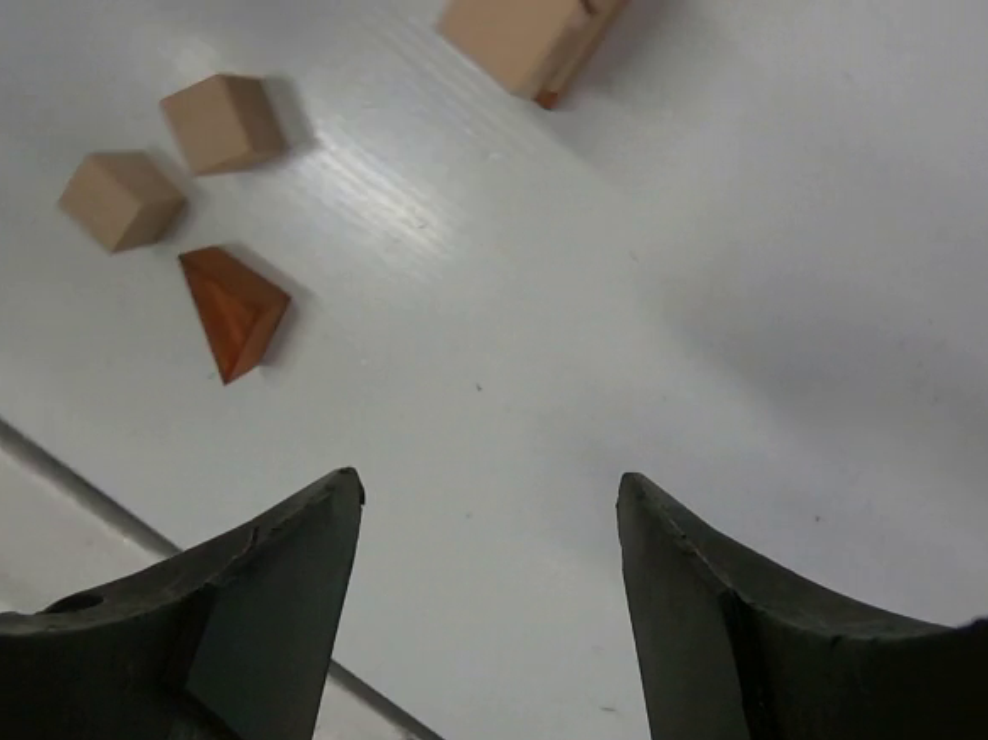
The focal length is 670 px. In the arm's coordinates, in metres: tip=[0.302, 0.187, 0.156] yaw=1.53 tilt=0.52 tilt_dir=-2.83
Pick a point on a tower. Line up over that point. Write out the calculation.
Tower: at (531, 39)
Spot straight below the gripper: (569, 316)
Offset right in the picture: about -0.003 m
Offset up in the picture: about 0.097 m
Picture right, in the arm's axes = (cos(yaw), sin(yaw)) = (cos(1.53), sin(1.53)) = (0.041, 0.999)
Picture up, in the arm's axes = (-sin(yaw), cos(yaw)) = (-0.999, 0.041)
Move = offset right * picture right + offset up * picture up = -0.003 * (0.041, 0.999) + 0.097 * (-0.999, 0.041) = (-0.097, 0.001) m
New position = tip + move = (0.302, 0.187) + (-0.097, 0.001) = (0.205, 0.188) m
Distance to move = sqrt((-0.097)^2 + 0.001^2) = 0.097 m
Lined up before the move (within 0.02 m)? 0.097 >= 0.02, so no
